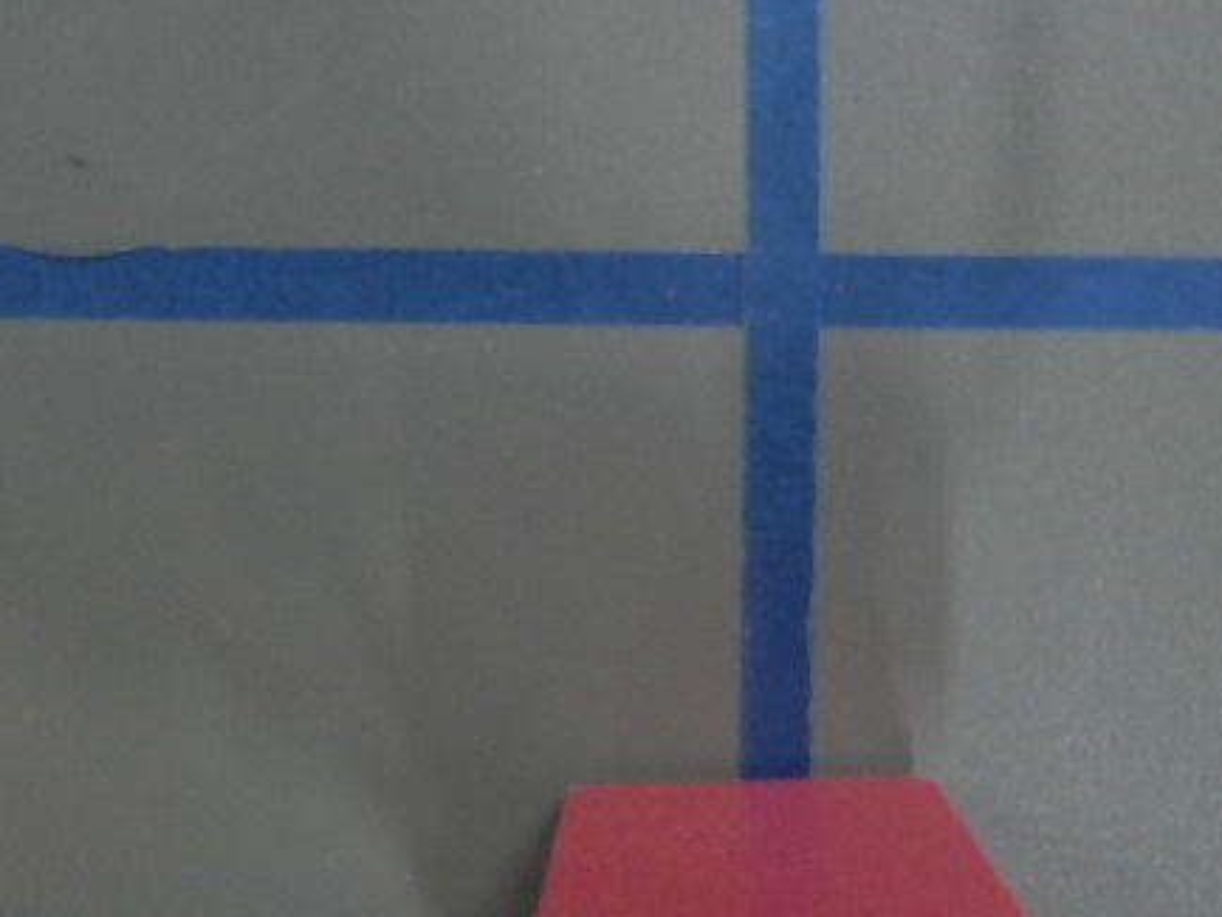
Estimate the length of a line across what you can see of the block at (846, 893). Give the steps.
Real size ≈ 5.0 cm
Endpoints: (546, 893), (1008, 893)
Apparent size = 1008 − 546 = 462 px
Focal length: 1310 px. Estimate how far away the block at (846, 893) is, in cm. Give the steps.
Depth = focal length × real size ÷ apparent size = 1310 × 5.0 ÷ 462 = 14.2 cm
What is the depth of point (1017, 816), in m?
0.184
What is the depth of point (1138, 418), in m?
0.180
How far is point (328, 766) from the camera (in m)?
0.184
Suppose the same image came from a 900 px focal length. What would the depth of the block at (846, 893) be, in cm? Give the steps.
Depth = focal length × real size ÷ apparent size = 900 × 5.0 ÷ 462 = 9.7 cm
